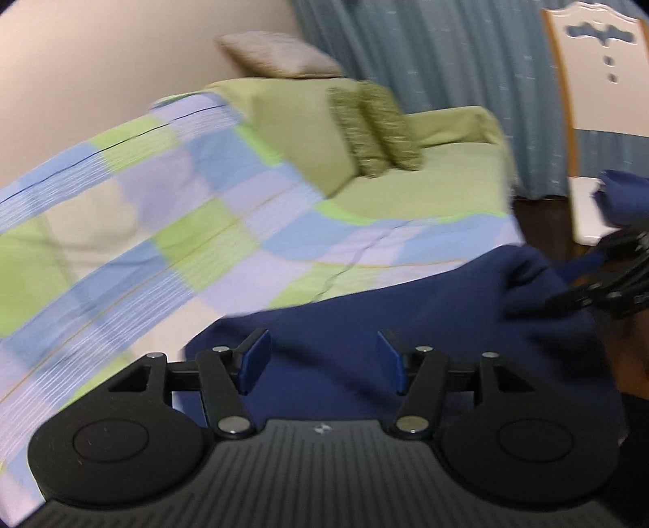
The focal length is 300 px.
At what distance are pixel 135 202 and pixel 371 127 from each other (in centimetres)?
85.5

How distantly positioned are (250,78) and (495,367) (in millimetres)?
916

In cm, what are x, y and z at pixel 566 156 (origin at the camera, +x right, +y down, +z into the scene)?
(121.9, -53.8, 107.5)

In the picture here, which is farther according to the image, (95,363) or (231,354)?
(95,363)

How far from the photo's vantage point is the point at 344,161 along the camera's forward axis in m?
0.986

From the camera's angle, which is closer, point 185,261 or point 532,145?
point 185,261

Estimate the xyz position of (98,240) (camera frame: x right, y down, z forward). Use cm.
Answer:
(-40.4, -4.1, 43.0)

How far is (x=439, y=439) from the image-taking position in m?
0.054

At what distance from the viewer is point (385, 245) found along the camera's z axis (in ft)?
1.755

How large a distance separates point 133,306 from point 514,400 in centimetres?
55.0

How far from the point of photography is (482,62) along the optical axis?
106.7 centimetres

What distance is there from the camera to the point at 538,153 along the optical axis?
3.829ft

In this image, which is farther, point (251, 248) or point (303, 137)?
point (303, 137)

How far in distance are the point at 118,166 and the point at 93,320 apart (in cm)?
30.1

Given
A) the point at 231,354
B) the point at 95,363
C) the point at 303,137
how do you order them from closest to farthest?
the point at 231,354, the point at 95,363, the point at 303,137

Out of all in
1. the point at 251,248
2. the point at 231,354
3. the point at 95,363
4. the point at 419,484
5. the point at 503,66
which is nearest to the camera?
the point at 419,484

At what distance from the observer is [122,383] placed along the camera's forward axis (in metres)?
0.072

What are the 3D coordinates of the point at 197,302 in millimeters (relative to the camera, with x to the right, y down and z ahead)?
(-231, 72, 520)

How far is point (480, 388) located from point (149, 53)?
3.940ft

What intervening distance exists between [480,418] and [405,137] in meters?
1.072

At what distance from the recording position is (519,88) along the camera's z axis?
1.038 metres

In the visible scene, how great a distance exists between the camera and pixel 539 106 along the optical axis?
1.023 meters

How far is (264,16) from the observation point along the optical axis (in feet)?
3.602
